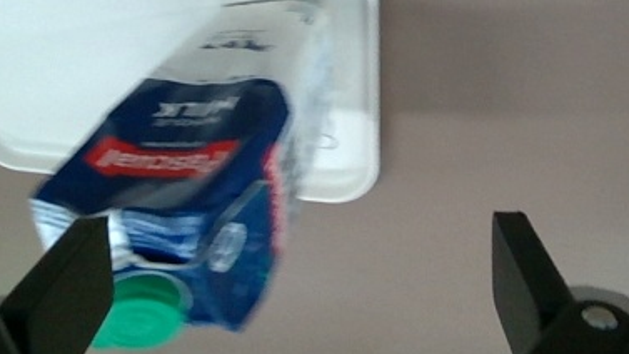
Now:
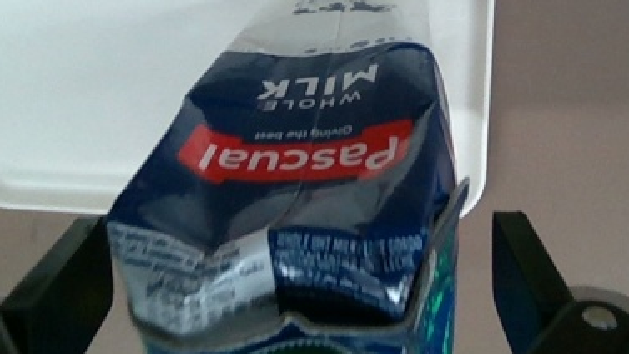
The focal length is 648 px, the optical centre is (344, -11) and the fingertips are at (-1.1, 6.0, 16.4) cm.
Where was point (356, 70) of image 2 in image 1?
[217, 100]
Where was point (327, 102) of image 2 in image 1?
[197, 122]
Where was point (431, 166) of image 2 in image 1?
[233, 172]
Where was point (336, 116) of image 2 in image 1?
[198, 132]
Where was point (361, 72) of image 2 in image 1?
[220, 101]
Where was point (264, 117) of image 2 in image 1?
[153, 130]
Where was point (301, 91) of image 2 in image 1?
[183, 112]
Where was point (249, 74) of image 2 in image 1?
[155, 97]
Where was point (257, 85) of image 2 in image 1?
[156, 106]
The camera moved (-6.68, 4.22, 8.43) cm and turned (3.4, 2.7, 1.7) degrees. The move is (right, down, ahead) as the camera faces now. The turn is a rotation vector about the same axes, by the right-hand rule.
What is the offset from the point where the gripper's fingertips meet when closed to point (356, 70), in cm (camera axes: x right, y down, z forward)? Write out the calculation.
Same point in image 1: (217, 100)
Lens distortion: small
Without the rotation = (217, 100) rotated by (-3.4, -2.7, -1.7) degrees = (187, 146)
Parallax in x = 187 - 356 = -169 px
Pixels from centre = 187 - 344 = -157 px
Depth = (focal length * move right - pixels from centre * move ahead) / parallax = (648 * (-6.68) - (-157) * 8.43) / (-169) = (-4328.64 - (-1323.51)) / (-169) = -3005.13 / (-169) = 17.8 cm
Right of the camera = (x - centre x) * depth / focal length = (356 - 344) * 17.8 / 648 = 0.3 cm
Down from the camera = (y - centre y) * depth / focal length = (70 - (-11)) * 17.8 / 648 = 2.2 cm
From the fingertips = (right, down, depth) - fingertips = (0.3, 2.2, 17.8) - (-1.1, 6.0, 16.4) = (1.4, -3.8, 1.4) cm
Would closing now pinch that exact spot? no
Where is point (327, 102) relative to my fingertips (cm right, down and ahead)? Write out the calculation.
Same point in image 1: (197, 122)
Lens distortion: small
Without the rotation = (197, 122) rotated by (-3.4, -2.7, -1.7) degrees = (167, 169)
Parallax in x = 167 - 327 = -160 px
Pixels from centre = 167 - 344 = -177 px
Depth = (focal length * move right - pixels from centre * move ahead) / parallax = (648 * (-6.68) - (-177) * 8.43) / (-160) = (-4328.64 - (-1492.11)) / (-160) = -2836.53 / (-160) = 17.7 cm
Right of the camera = (x - centre x) * depth / focal length = (327 - 344) * 17.7 / 648 = -0.5 cm
Down from the camera = (y - centre y) * depth / focal length = (102 - (-11)) * 17.7 / 648 = 3.1 cm
From the fingertips = (right, down, depth) - fingertips = (-0.5, 3.1, 17.7) - (-1.1, 6.0, 16.4) = (0.6, -2.9, 1.3) cm
Would closing now pinch that exact spot? no
